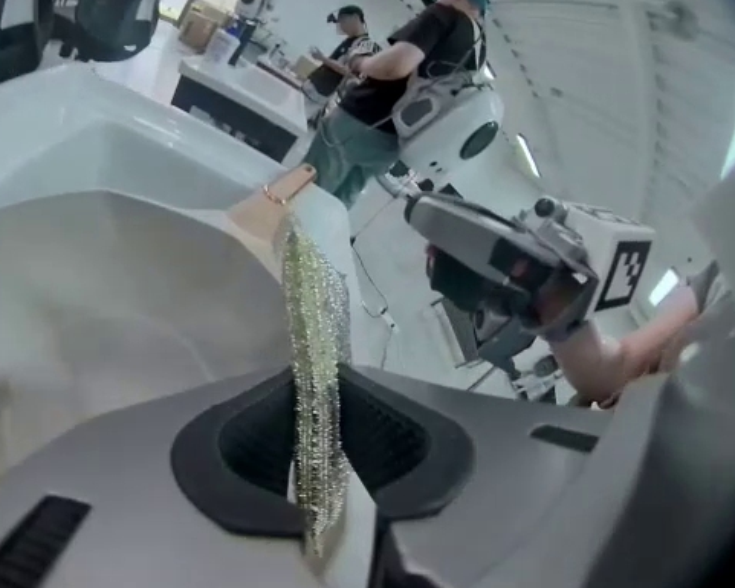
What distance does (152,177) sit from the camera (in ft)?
0.56

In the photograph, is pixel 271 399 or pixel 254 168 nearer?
pixel 271 399

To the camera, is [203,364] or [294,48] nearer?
[203,364]

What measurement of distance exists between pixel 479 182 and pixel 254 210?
4.61 meters

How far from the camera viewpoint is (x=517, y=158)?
11.661 ft

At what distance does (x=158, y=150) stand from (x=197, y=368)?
0.25 meters

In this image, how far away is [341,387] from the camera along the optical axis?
91mm

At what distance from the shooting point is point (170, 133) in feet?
0.54

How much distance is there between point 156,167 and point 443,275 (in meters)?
0.33

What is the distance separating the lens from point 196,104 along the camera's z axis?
379mm

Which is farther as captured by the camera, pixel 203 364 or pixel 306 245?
pixel 203 364

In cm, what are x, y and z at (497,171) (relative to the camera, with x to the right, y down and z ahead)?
(244.8, -209.4, 369.8)

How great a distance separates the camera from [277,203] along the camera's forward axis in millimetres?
208

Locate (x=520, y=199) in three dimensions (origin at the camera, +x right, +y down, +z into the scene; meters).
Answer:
(2.827, -1.582, 3.728)

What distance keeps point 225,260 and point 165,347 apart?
99mm

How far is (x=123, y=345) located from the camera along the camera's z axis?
0.13 metres

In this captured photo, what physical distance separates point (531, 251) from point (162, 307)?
11.23 inches

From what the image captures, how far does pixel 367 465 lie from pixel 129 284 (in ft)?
0.75

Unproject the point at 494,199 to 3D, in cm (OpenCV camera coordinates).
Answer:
(233.4, -160.2, 380.9)

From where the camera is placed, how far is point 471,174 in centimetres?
379.2

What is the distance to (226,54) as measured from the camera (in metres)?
0.34

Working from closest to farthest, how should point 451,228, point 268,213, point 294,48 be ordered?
point 451,228, point 268,213, point 294,48

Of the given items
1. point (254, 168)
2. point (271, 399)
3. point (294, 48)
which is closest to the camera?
point (271, 399)
